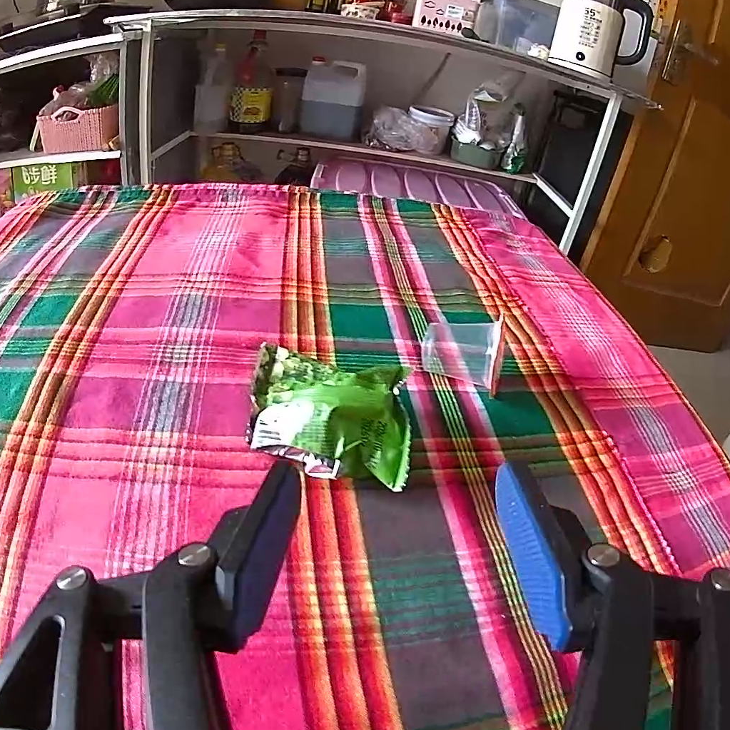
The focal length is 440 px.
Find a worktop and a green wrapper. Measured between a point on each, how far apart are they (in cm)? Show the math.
Worktop: at (46, 364), depth ≈ 18.6 cm
Green wrapper: at (331, 417), depth ≈ 17.5 cm
Gap across the image ≈ 16.8 cm
Depth gap = 18.6 - 17.5 = 1.1 cm
Distance = √(gap across the image² + depth gap²) = √(16.8² + 1.1²) = 16.8 cm
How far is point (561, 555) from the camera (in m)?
0.07
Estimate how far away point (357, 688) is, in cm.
11.5
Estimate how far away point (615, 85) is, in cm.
71.7
